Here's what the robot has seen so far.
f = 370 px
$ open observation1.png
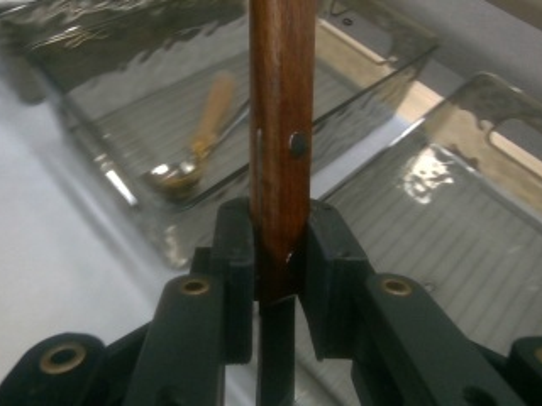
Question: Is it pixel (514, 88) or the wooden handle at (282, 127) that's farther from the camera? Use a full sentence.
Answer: As for pixel (514, 88) and the wooden handle at (282, 127), the farther away is pixel (514, 88).

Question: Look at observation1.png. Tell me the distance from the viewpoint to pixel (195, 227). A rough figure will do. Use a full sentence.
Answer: The distance from the camera to pixel (195, 227) is 20 cm.

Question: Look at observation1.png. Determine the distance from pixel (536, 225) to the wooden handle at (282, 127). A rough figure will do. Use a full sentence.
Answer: A straight line from pixel (536, 225) to the wooden handle at (282, 127) would be 32 cm long.

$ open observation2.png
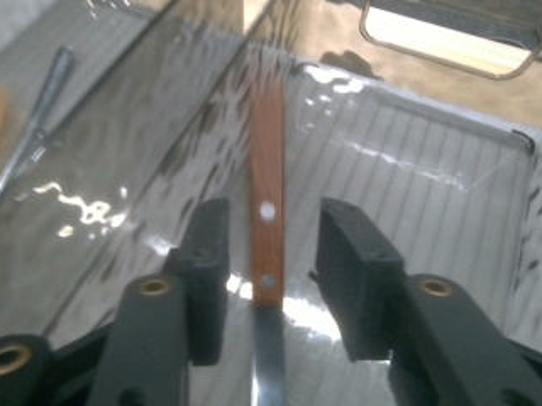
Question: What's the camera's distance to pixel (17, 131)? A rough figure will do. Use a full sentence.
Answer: Pixel (17, 131) has a depth from the camera of 21 cm.

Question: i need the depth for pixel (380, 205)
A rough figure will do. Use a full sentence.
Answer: Pixel (380, 205) lies at roughly 20 cm from the camera.

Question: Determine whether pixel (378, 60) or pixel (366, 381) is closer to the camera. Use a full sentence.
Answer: Of pixel (378, 60) and pixel (366, 381), the one in front from the camera's view is pixel (366, 381).

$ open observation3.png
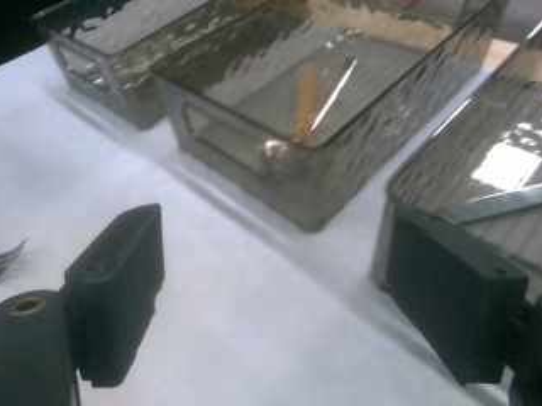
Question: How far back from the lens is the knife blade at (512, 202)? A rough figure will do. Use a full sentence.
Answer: The distance from the camera to the knife blade at (512, 202) is 25 cm.

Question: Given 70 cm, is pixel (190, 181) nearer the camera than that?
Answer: yes

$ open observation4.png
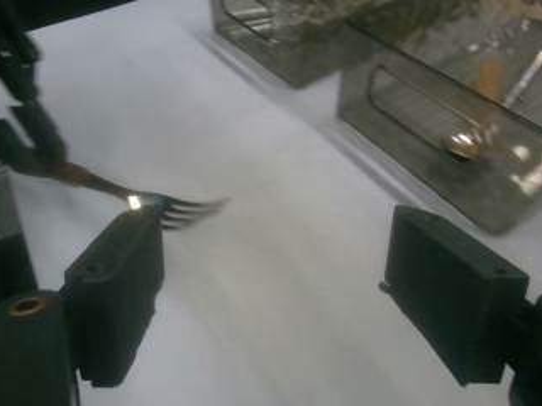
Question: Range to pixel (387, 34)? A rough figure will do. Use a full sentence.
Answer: Pixel (387, 34) appears at a camera distance of 28 cm.

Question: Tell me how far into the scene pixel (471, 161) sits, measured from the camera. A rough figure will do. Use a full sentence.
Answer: The depth of pixel (471, 161) is 22 cm.

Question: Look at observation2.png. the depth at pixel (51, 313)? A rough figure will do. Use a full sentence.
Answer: Measured from the camera, pixel (51, 313) is 16 cm away.

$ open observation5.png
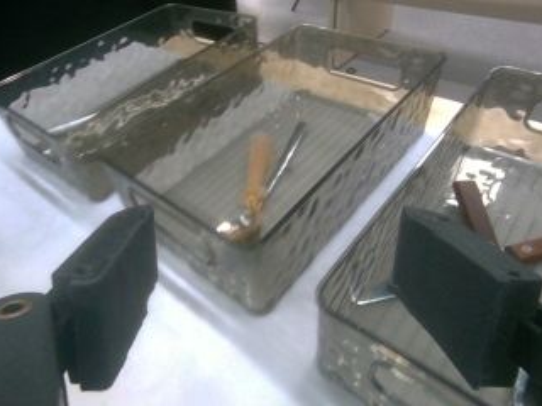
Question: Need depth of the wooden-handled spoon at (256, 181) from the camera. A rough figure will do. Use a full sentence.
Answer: In this image, the depth of the wooden-handled spoon at (256, 181) is roughly 32 cm.

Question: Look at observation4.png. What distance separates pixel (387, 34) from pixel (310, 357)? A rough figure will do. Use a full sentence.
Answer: The actual distance between pixel (387, 34) and pixel (310, 357) is close to 23 cm.

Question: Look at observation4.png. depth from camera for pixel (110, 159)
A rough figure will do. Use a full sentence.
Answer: In camera coordinates, pixel (110, 159) has a depth of 28 cm.

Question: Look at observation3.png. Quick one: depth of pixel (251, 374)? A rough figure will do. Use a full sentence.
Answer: Pixel (251, 374) sits 19 cm from the camera.

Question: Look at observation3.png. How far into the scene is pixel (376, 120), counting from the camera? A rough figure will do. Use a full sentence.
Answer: The estimated depth of pixel (376, 120) from the camera is 23 cm.

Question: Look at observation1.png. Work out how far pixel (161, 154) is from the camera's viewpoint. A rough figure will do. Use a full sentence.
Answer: The camera is separated from pixel (161, 154) by 28 cm.

